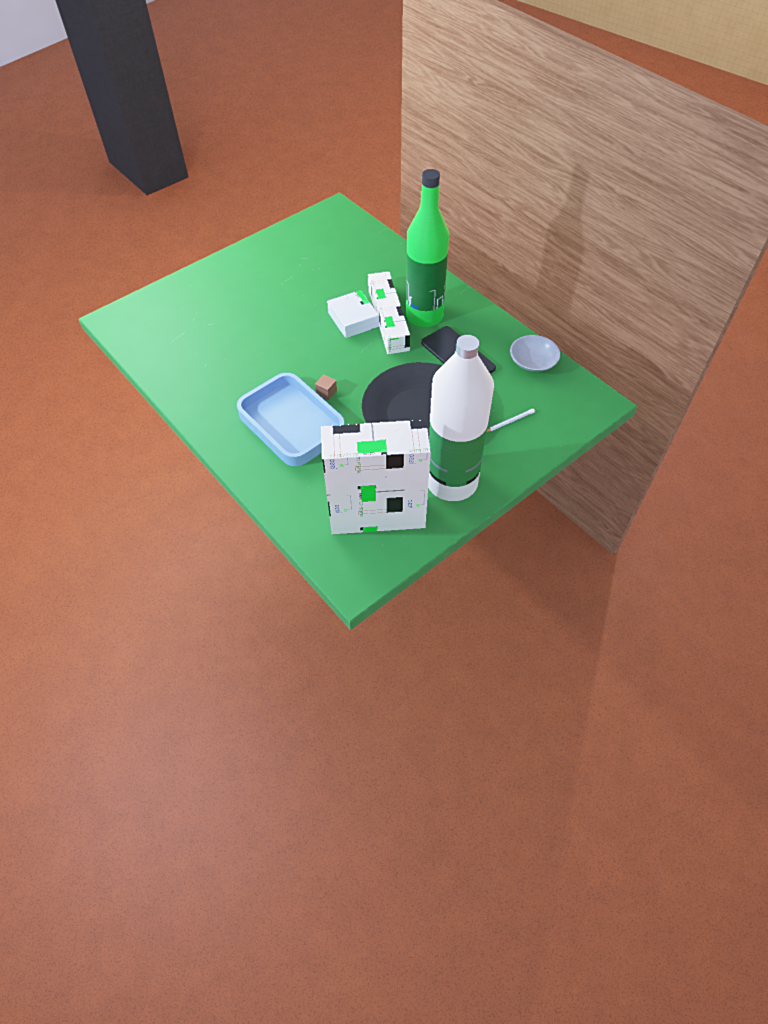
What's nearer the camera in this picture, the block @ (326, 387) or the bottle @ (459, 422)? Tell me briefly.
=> Closer: the bottle
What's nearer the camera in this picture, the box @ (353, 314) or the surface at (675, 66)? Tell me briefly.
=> Closer: the box @ (353, 314)
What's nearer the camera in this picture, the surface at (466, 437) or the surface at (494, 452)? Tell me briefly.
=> Closer: the surface at (466, 437)
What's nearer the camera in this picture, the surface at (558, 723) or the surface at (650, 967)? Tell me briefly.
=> Closer: the surface at (650, 967)
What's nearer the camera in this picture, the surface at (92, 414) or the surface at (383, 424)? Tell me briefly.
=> Closer: the surface at (383, 424)
